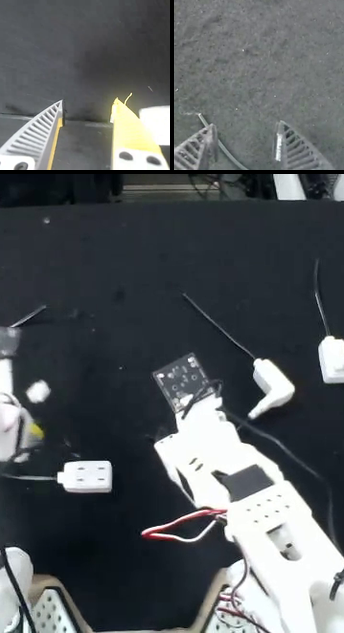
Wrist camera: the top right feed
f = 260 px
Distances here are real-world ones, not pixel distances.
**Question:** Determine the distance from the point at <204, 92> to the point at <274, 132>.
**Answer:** The point at <274, 132> lies at a distance from the point at <204, 92> of about 5.2 cm.

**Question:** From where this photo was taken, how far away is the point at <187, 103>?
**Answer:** From where the picture was taken, the point at <187, 103> is about 16.2 cm away.

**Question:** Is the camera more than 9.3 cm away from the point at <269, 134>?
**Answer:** Yes

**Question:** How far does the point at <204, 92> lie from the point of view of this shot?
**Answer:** In camera coordinates, the point at <204, 92> has a depth of 16.5 cm.

